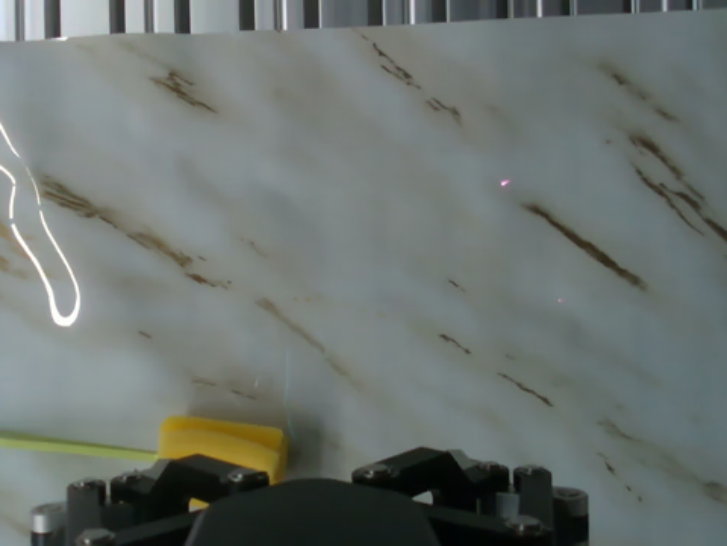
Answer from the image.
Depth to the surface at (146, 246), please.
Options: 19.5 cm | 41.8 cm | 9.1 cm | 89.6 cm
41.8 cm
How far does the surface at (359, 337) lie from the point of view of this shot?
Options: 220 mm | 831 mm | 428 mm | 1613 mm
428 mm
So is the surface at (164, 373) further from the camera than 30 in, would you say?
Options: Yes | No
No
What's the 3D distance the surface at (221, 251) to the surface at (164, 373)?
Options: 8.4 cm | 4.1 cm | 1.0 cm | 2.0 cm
8.4 cm
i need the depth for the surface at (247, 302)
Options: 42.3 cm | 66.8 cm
42.3 cm
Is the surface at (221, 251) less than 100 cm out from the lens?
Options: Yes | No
Yes
